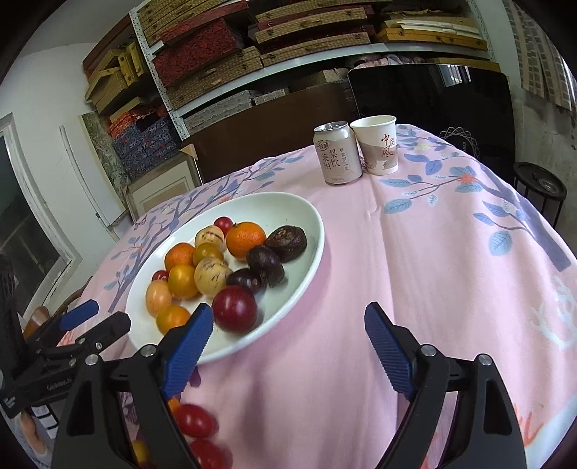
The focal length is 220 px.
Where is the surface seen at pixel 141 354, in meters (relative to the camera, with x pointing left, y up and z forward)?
(0.057, -0.041, 0.063)

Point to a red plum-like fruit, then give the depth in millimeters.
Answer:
(234, 308), 158 millimeters

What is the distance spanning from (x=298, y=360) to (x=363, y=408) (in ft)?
0.20

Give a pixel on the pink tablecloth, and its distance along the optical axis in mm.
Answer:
(432,252), 171 mm

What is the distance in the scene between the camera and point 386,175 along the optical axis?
0.30 metres

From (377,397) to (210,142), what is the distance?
122.0cm

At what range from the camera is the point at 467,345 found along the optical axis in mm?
102

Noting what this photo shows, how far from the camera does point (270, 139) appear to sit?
3.287ft

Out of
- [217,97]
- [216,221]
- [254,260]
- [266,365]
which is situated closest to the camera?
[266,365]

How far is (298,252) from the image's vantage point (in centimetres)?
21.6

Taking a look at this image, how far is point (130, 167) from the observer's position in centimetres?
121.4

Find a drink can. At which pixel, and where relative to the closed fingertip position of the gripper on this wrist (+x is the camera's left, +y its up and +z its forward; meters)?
(337, 153), offset (-0.067, 0.169, 0.167)

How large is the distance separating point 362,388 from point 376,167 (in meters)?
0.30

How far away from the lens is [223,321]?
0.518 feet

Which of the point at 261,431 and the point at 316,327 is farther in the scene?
the point at 316,327

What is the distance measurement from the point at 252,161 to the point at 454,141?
1.05 meters

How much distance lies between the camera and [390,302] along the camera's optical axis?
6.27 inches

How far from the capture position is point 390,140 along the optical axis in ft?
0.89

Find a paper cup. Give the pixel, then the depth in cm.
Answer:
[377,144], 27.8 cm

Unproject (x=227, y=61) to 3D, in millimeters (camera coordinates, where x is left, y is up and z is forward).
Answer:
(298, 885, 760)

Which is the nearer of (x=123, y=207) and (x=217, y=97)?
(x=217, y=97)
